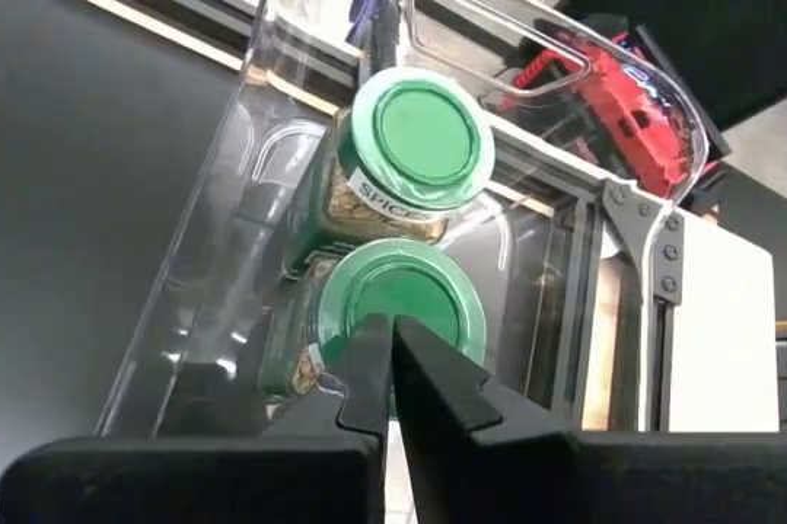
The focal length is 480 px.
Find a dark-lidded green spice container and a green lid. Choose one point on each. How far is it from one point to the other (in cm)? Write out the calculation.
Dark-lidded green spice container: pixel (402, 162), depth ≈ 12.8 cm
Green lid: pixel (395, 278), depth ≈ 12.3 cm
Gap across the image ≈ 3.1 cm
Depth gap = 12.8 - 12.3 = 0.5 cm
Straight-line distance = √(gap across the image² + depth gap²) = √(3.1² + 0.5²) = 3.1 cm
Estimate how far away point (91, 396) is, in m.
0.19
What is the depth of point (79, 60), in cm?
22.2
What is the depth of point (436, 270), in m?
0.13
